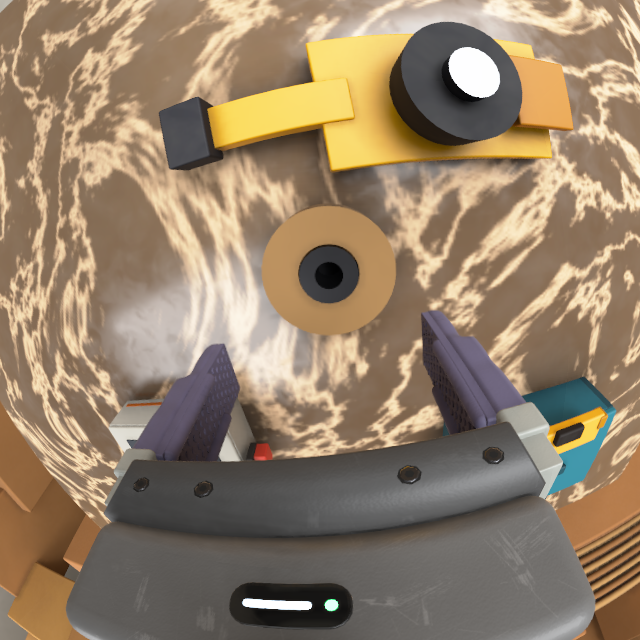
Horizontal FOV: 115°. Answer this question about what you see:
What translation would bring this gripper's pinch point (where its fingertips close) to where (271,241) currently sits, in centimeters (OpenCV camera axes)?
(-3.9, -7.6, 8.3)

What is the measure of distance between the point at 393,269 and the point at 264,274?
101 mm

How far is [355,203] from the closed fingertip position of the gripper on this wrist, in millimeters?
156

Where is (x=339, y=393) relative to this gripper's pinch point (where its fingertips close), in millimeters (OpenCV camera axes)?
(19, 63, 182)

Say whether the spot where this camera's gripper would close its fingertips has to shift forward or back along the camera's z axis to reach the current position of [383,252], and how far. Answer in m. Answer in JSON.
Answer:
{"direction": "forward", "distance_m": 0.084}

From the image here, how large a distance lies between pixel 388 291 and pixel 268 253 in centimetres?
9.9

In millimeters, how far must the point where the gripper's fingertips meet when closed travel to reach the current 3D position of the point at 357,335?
156

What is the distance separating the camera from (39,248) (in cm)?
26.9

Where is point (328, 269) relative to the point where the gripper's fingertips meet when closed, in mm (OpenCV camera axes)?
(5, -61, 127)

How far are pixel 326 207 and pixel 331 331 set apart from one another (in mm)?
101

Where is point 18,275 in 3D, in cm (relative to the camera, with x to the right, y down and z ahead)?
(-39.8, -5.9, 28.2)

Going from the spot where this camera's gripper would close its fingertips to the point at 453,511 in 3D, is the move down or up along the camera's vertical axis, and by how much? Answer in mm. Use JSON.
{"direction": "down", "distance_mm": 17}

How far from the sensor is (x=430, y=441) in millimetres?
61

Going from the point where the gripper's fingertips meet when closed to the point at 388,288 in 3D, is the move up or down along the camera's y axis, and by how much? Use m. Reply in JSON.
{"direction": "up", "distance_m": 0.041}

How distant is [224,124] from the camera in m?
0.200

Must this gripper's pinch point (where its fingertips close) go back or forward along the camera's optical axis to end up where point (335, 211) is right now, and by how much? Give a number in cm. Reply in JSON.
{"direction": "forward", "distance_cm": 7.2}

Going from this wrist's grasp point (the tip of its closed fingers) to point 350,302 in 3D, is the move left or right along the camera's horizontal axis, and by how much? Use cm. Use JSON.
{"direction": "right", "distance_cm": 2.2}

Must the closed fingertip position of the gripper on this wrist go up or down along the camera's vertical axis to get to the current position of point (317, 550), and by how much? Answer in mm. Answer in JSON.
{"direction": "down", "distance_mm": 22}

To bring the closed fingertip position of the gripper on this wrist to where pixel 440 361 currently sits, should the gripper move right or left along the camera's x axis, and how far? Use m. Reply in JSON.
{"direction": "right", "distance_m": 0.041}

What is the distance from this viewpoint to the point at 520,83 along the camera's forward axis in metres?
0.146
